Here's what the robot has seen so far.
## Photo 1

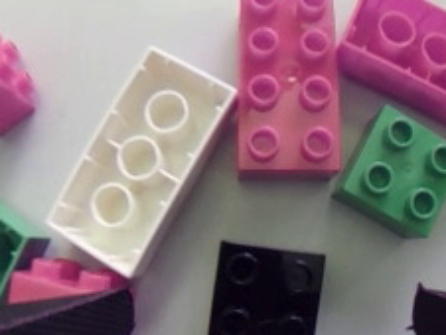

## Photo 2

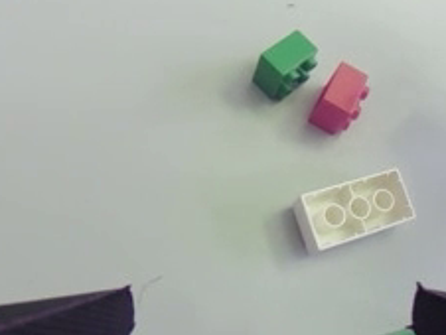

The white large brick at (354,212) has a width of 3 cm.
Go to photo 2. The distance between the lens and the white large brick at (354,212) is 25 cm.
